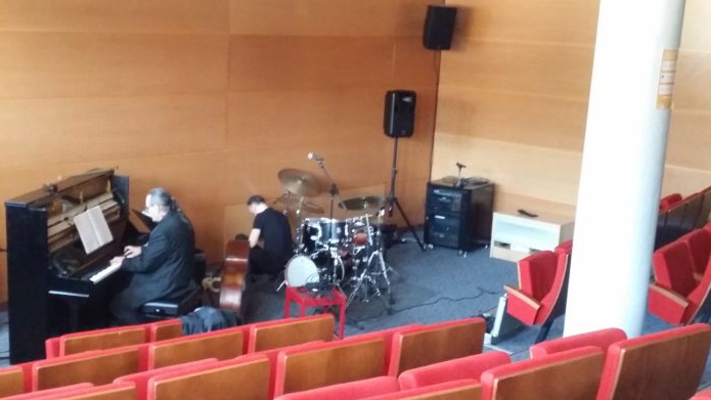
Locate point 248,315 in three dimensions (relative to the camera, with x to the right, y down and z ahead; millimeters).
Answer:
(-962, 1035, 8123)

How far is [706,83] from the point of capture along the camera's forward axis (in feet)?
31.8

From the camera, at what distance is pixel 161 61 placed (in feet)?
28.1

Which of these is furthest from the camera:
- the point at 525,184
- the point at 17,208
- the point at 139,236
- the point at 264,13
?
the point at 525,184

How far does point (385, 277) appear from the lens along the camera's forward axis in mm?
8852

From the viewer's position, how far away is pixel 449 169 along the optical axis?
11.6 meters

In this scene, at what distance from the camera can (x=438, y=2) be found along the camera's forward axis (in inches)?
445

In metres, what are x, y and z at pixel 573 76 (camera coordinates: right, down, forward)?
(2.48, -1.41, 10.61)

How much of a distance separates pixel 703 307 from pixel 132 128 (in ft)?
16.8

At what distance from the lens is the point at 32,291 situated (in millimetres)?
6371

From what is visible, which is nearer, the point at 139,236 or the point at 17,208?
the point at 17,208

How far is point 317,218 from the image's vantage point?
33.1 feet

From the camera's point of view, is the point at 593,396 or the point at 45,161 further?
the point at 45,161

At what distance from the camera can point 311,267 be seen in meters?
7.97

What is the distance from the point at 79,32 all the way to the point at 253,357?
4875mm

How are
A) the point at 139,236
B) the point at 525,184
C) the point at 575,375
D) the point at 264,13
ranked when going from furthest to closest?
the point at 525,184, the point at 264,13, the point at 139,236, the point at 575,375

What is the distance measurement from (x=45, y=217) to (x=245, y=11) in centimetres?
376

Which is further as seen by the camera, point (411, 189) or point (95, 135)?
point (411, 189)

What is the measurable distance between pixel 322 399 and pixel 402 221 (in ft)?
26.8

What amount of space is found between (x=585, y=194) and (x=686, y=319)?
1855 mm

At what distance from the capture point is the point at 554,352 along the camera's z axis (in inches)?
167

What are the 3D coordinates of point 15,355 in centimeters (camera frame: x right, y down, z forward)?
(-250, 114, 658)

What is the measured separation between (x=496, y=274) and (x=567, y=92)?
2.39m
